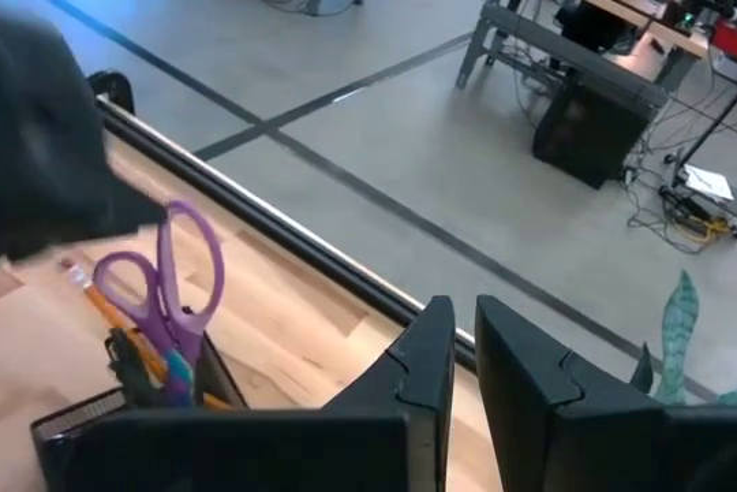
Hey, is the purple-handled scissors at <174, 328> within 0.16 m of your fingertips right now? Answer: nope
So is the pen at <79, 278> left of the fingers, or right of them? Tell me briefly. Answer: Confirmed: left.
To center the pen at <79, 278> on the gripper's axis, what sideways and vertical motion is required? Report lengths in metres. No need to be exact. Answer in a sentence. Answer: It's 0.33 m to the left and 0.11 m down in the gripper's frame.
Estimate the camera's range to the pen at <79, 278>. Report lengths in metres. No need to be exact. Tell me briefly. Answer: 0.40 m.
